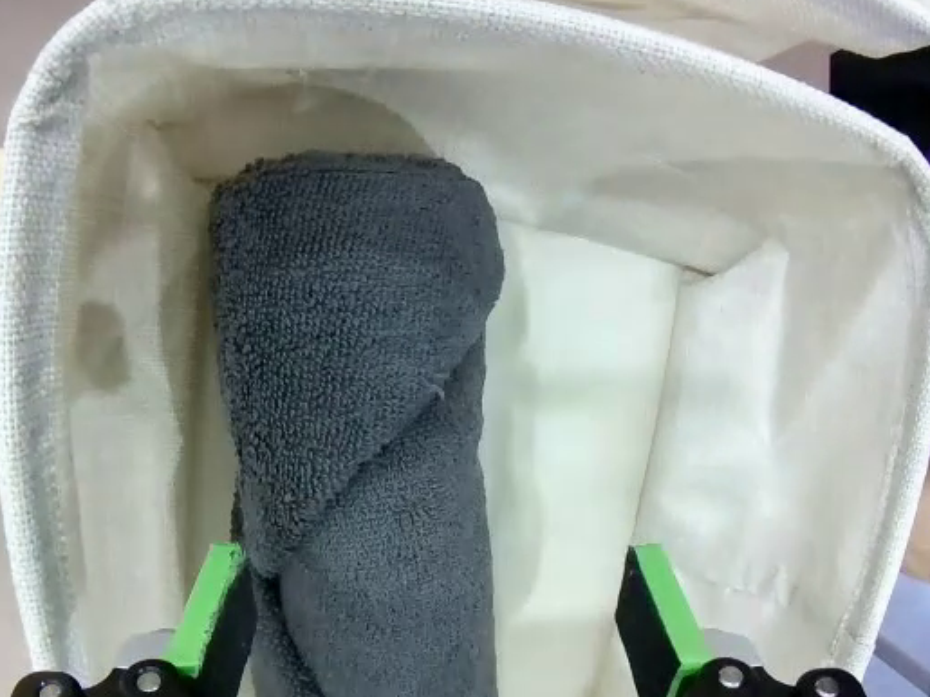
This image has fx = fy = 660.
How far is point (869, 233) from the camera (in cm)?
16.1
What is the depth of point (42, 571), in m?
0.11
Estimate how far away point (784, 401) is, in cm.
21.4
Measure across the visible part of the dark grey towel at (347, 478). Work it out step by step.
Physical span ≈ 6.7 cm
Opposite edges: (237, 478), (483, 478)
Span in the image = 483 - 237 = 246 px
